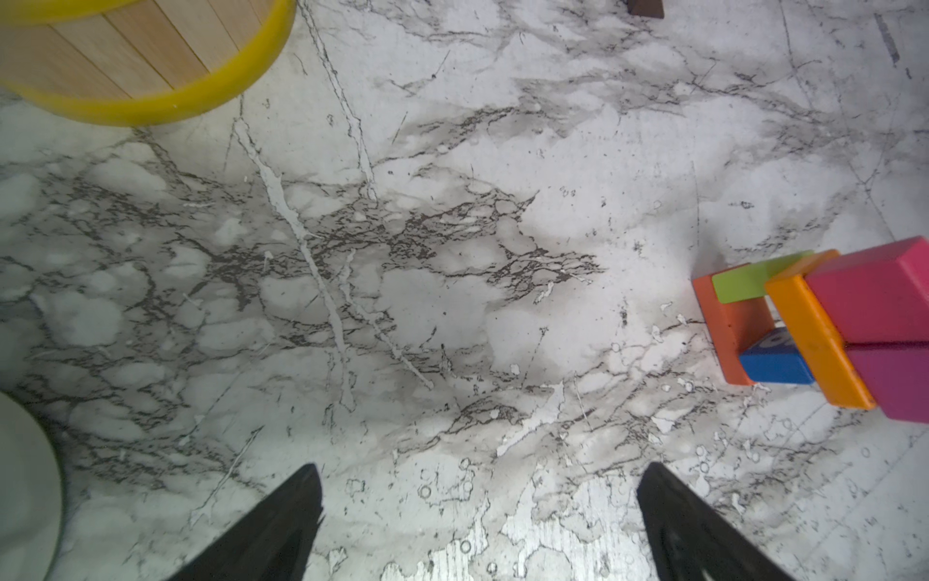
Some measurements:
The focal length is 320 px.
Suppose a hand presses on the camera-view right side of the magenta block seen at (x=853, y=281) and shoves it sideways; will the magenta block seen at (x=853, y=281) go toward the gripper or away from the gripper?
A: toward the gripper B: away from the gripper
A: toward the gripper
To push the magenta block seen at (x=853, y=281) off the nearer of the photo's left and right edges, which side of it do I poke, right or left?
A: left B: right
A: left
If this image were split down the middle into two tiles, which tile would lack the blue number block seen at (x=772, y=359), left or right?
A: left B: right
A: left
